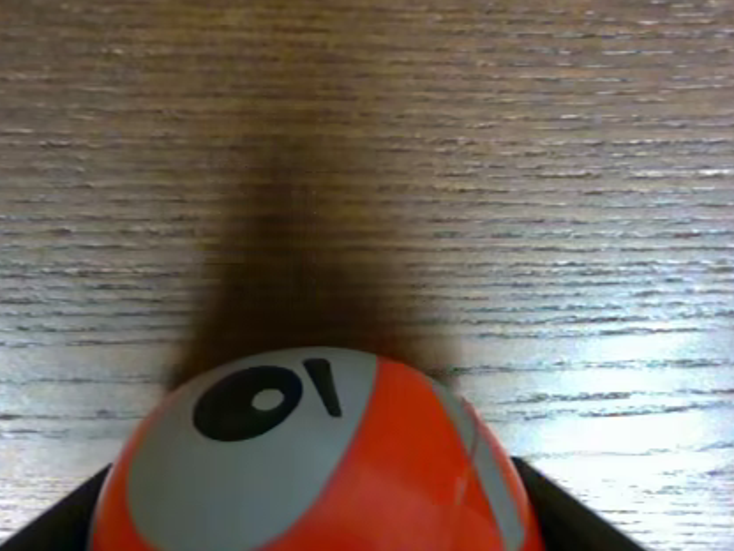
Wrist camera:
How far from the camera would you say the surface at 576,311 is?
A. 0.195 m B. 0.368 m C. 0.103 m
C. 0.103 m
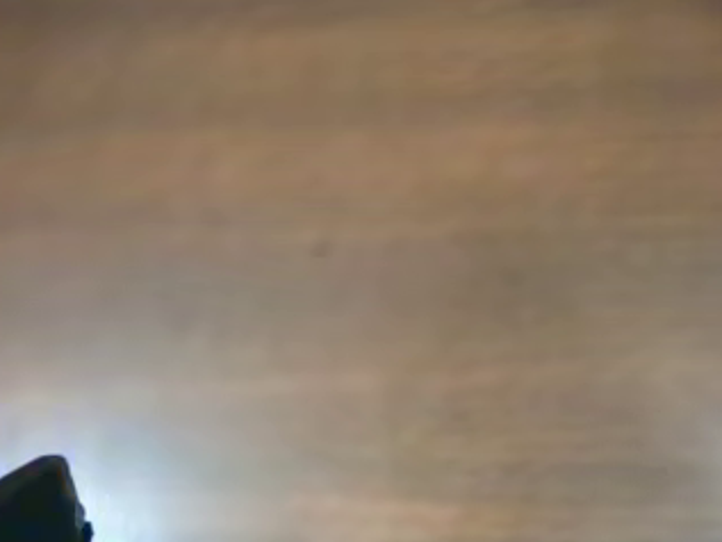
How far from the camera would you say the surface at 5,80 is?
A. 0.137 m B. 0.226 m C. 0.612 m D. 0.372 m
D. 0.372 m
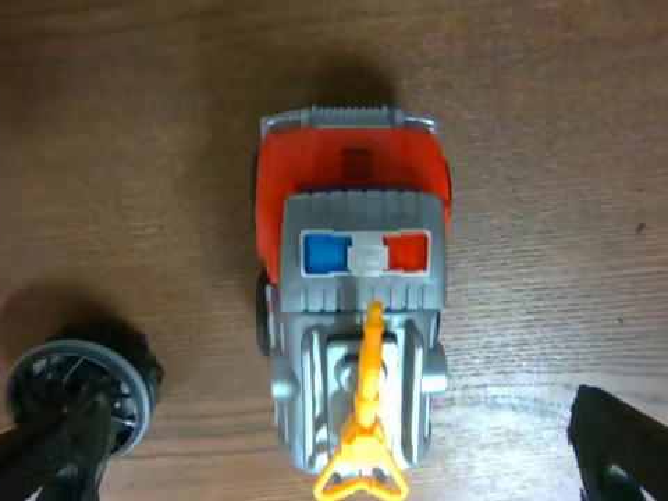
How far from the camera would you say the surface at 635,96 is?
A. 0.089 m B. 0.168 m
B. 0.168 m
